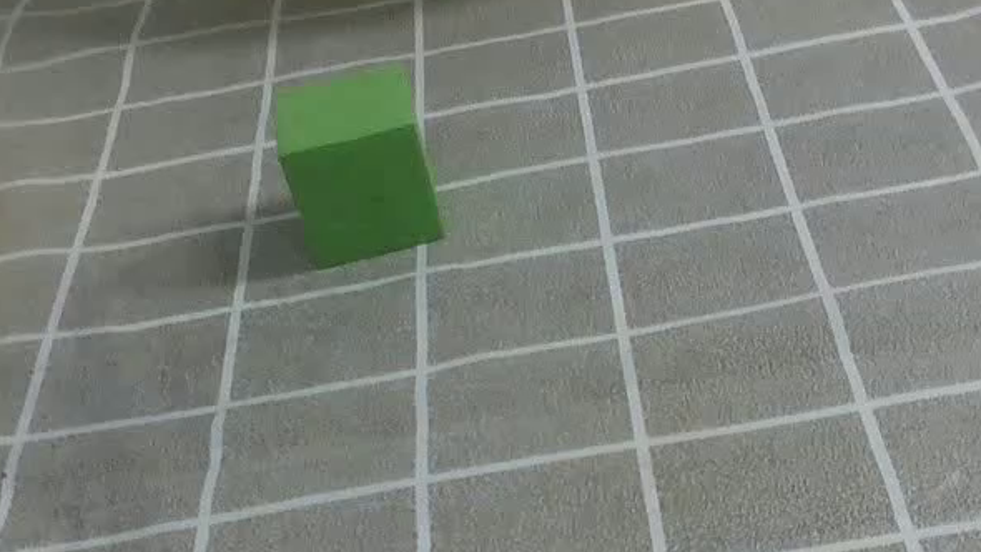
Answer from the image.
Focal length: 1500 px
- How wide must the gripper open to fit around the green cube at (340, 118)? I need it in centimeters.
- The physical width of the green cube at (340, 118) comes out to 4 centimeters.
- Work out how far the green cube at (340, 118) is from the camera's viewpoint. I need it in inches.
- Seen from the camera, the green cube at (340, 118) lies at a depth of 15 inches.
